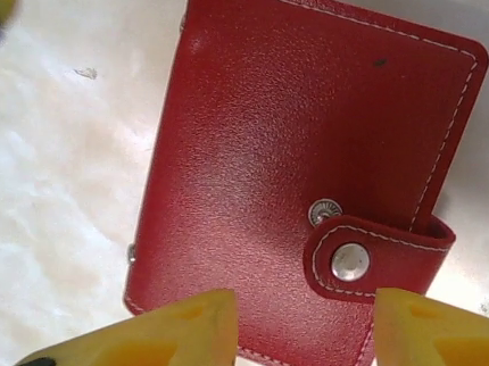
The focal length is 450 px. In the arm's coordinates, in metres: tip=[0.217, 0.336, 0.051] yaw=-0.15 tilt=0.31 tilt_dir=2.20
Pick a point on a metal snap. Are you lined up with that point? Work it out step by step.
Metal snap: pixel (351, 260)
Where the gripper would land: (321, 266)
Error right in the picture ≈ 0.007 m
Error up in the picture ≈ 0.001 m
Picture right, in the arm's axes = (cos(yaw), sin(yaw)) = (cos(-0.15), sin(-0.15)) = (0.989, -0.149)
Picture up, in the arm's axes = (-sin(yaw), cos(yaw)) = (0.149, 0.989)
Move = error right × picture right + error up × picture up = 0.007 × (0.989, -0.149) + 0.001 × (0.149, 0.989) = (0.007, 0.000) m
New position = tip + move = (0.217, 0.336) + (0.007, 0.000) = (0.224, 0.336) m
Distance to move = √(0.007² + 0.000²) = 0.007 m
Lined up (within 0.02 m)? 0.007 < 0.02, so yes
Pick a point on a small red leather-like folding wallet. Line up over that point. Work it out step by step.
Small red leather-like folding wallet: pixel (316, 113)
Where the gripper would land: (321, 266)
Error right in the picture ≈ -0.003 m
Error up in the picture ≈ 0.037 m
Picture right, in the arm's axes = (cos(yaw), sin(yaw)) = (cos(-0.15), sin(-0.15)) = (0.989, -0.149)
Picture up, in the arm's axes = (-sin(yaw), cos(yaw)) = (0.149, 0.989)
Move = error right × picture right + error up × picture up = -0.003 × (0.989, -0.149) + 0.037 × (0.149, 0.989) = (0.003, 0.037) m
New position = tip + move = (0.217, 0.336) + (0.003, 0.037) = (0.220, 0.373) m
Distance to move = √(0.003² + 0.037²) = 0.037 m
Lined up to begin with (within 0.02 m)? 0.037 ≥ 0.02, so no
